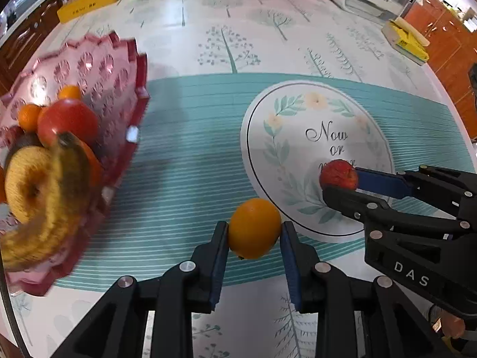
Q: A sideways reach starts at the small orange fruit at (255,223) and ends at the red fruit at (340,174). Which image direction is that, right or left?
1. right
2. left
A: 1
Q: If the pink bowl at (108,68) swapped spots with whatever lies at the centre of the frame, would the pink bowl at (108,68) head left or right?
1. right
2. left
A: 1
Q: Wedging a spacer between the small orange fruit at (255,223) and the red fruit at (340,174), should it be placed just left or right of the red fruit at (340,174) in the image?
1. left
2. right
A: 1
